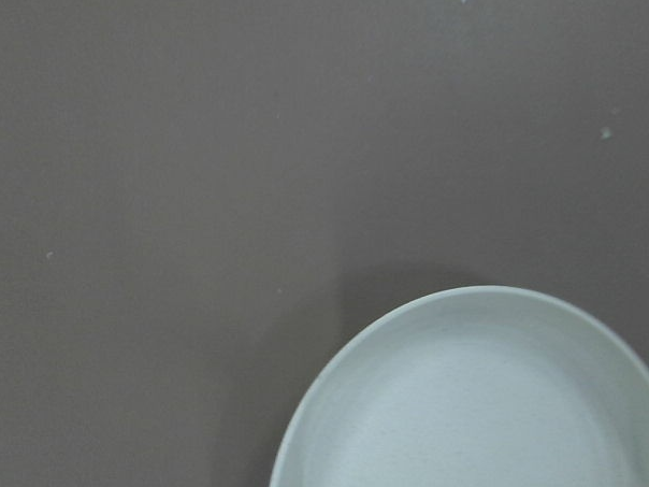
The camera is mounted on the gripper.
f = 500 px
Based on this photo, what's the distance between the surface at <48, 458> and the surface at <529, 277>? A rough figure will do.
Somewhere around 260 mm.
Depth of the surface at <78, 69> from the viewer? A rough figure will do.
Roughly 253 mm.
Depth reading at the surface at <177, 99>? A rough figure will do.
The camera is 258 mm from the surface at <177, 99>.
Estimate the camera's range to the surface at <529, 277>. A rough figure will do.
The depth is 277 mm.
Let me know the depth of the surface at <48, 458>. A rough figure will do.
Somewhere near 231 mm.
